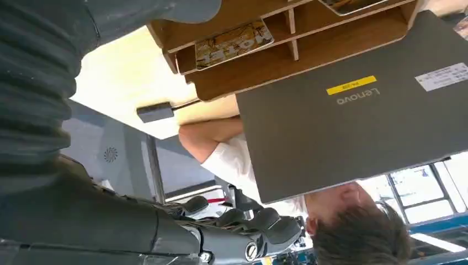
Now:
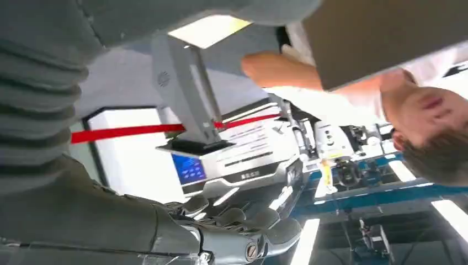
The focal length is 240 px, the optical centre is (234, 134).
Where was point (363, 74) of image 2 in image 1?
[292, 189]
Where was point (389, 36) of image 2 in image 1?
[309, 163]
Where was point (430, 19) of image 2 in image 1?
[333, 155]
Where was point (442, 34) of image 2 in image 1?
[341, 167]
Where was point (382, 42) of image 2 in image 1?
[304, 166]
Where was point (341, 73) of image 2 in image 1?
[275, 186]
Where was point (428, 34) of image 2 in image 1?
[333, 166]
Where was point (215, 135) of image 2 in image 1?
hidden
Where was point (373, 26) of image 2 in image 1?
[298, 153]
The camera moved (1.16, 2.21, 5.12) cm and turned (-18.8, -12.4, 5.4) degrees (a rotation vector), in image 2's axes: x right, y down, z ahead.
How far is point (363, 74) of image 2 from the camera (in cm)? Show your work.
In image 1: (292, 189)
Lens distortion: small
Without the rotation = (292, 189) rotated by (18.8, 12.4, -5.4) degrees = (351, 102)
Parallax in y = 102 − 74 = 28 px
Pixels from centre = 102 − 134 = -32 px
Depth = (focal length × move down − pixels from centre × move ahead) / parallax = (240 × 2.21 − (-32) × 5.12) / 28 = (530.4 − (-163.84)) / 28 = 694.24 / 28 = 24.8 cm
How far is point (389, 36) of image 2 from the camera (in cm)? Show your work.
In image 1: (309, 163)
Lens distortion: small
Without the rotation = (309, 163) rotated by (18.8, 12.4, -5.4) degrees = (373, 71)
Parallax in y = 71 − 36 = 35 px
Pixels from centre = 71 − 134 = -63 px
Depth = (focal length × move down − pixels from centre × move ahead) / parallax = (240 × 2.21 − (-63) × 5.12) / 35 = (530.4 − (-322.56)) / 35 = 852.96 / 35 = 24.4 cm
